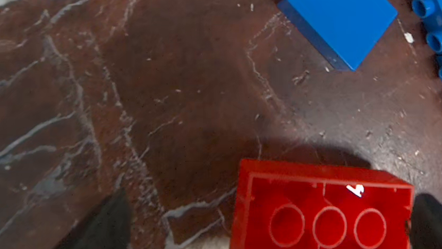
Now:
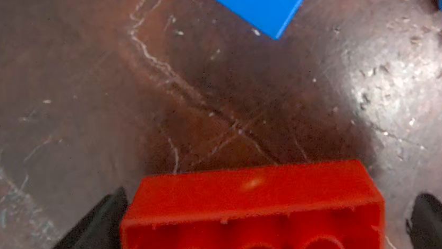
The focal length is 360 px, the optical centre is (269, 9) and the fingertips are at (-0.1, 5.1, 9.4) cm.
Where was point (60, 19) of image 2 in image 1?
[202, 33]
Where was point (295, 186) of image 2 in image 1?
[358, 170]
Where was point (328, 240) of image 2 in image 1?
[375, 213]
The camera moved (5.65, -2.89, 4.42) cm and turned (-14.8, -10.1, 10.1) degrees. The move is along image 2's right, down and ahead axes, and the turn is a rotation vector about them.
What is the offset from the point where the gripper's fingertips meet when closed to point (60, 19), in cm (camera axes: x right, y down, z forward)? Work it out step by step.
Match in image 1: (202, 33)
Lens distortion: small
Corrected for the turn = (202, 33) rotated by (14.8, 10.1, -10.1) degrees = (263, -54)
Disparity in x = 263 - 60 = 203 px
Pixels from centre = 263 - 269 = -6 px
Depth = (focal length × move right - pixels from centre × move ahead) / disparity = (360 × 5.65 - (-6) × 4.42) / 203 = (2034 - (-26.52)) / 203 = 2060.52 / 203 = 10.2 cm
Right of the camera = (x - centre x) × depth / focal length = (60 - 269) × 10.2 / 360 = -5.9 cm
Down from the camera = (y - centre y) × depth / focal length = (19 - 9) × 10.2 / 360 = 0.3 cm
Offset = (right, down, depth) - fingertips = (-5.9, 0.3, 10.2) - (-0.1, 5.1, 9.4) = (-5.8, -4.8, 0.8) cm
Is that point where the fingertips would close? no
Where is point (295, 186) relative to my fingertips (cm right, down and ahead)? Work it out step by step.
Match in image 1: (358, 170)
Lens distortion: small
Corrected for the turn = (358, 170) rotated by (14.8, 10.1, -10.1) degrees = (439, 52)
Disparity in x = 439 - 295 = 144 px
Pixels from centre = 439 - 269 = 170 px
Depth = (focal length × move right - pixels from centre × move ahead) / disparity = (360 × 5.65 - 170 × 4.42) / 144 = (2034 - 751.4) / 144 = 1282.6 / 144 = 8.9 cm
Right of the camera ≈ 0.6 cm
Down from the camera ≈ 4.1 cm
Offset = (right, down, depth) - fingertips = (0.6, 4.1, 8.9) - (-0.1, 5.1, 9.4) = (0.7, -1.0, -0.5) cm
Is that point where the fingertips would close? maybe
